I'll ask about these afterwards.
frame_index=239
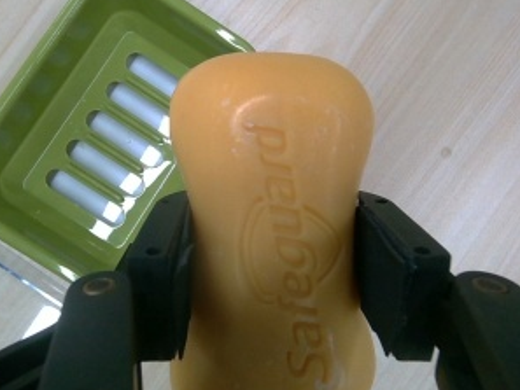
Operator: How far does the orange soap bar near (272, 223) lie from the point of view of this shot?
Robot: around 0.079m
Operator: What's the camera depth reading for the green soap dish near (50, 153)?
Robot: around 0.174m
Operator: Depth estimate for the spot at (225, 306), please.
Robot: around 0.082m
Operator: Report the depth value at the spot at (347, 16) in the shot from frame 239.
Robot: around 0.209m
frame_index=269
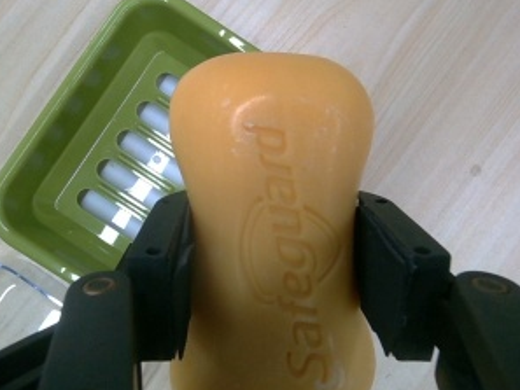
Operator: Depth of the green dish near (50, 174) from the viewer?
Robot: around 0.167m
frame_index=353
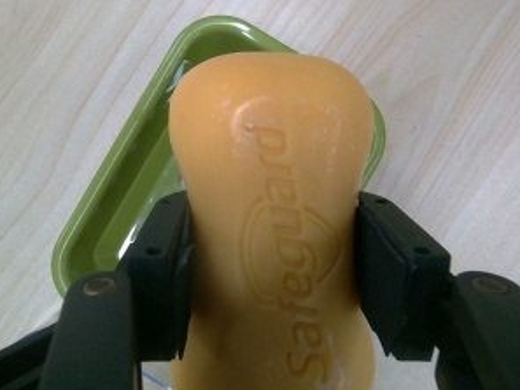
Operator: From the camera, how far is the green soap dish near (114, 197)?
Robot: around 0.149m
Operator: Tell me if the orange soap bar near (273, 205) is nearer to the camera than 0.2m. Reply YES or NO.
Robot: YES
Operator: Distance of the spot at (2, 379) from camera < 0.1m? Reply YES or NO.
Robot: YES
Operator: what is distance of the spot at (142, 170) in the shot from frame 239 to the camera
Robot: around 0.186m
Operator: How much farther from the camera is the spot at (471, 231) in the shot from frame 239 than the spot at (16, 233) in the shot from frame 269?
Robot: 0.071m
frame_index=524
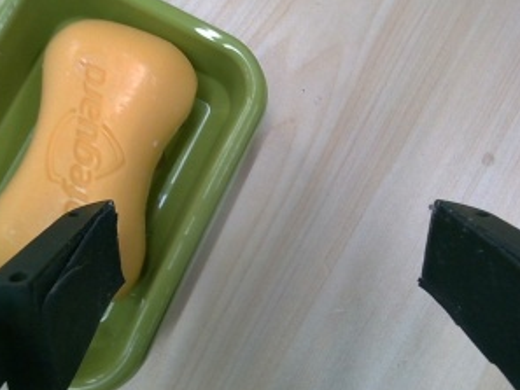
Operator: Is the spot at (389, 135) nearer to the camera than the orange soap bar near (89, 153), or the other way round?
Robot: the orange soap bar near (89, 153)
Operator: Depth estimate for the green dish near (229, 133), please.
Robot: around 0.128m
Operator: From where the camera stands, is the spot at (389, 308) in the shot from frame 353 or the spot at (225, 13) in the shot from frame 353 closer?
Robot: the spot at (389, 308) in the shot from frame 353
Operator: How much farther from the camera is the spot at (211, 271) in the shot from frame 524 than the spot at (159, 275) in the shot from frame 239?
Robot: 0.087m
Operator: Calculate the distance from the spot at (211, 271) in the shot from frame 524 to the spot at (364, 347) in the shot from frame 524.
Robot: around 0.073m
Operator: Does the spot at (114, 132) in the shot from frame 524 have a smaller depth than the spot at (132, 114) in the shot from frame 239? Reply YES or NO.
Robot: YES
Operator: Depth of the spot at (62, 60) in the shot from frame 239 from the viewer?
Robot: around 0.163m
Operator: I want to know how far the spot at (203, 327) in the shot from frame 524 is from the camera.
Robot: around 0.152m
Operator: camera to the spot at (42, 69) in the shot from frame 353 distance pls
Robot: around 0.167m
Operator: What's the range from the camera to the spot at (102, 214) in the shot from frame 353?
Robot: around 0.146m
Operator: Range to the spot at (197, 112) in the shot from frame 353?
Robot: around 0.080m
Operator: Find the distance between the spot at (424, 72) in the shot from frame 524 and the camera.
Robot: around 0.181m
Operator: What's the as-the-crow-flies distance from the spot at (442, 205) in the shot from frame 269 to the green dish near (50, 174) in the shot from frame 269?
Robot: around 0.200m
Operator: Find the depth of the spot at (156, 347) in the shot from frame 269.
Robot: around 0.070m
